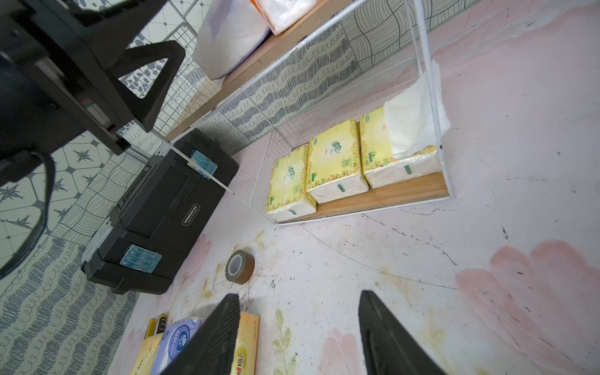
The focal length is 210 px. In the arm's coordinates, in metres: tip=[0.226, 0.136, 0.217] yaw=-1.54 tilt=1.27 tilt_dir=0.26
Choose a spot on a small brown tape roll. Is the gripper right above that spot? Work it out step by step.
Small brown tape roll: pixel (240, 263)
Where the gripper would land: (410, 352)
Gap right in the image: about -0.261 m
Gap up in the image: about 0.138 m
Image right, in the arm's axes = (cos(yaw), sin(yaw)) = (cos(-1.54), sin(-1.54)) = (0.031, -1.000)
Image up, in the arm's axes = (-sin(yaw), cos(yaw)) = (1.000, 0.031)
Move = gap right * image right + gap up * image up = -0.261 * (0.031, -1.000) + 0.138 * (1.000, 0.031) = (0.130, 0.265) m
Goal = tip + move = (0.226, 0.136) + (0.130, 0.265) = (0.356, 0.401) m
Distance to move = sqrt(0.130^2 + 0.265^2) = 0.295 m
Lined up (within 0.02 m)? 0.295 >= 0.02, so no
